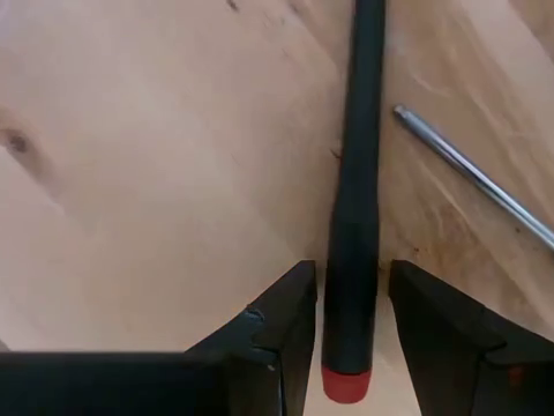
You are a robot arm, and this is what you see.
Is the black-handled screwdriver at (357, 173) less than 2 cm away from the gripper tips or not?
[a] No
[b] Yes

a

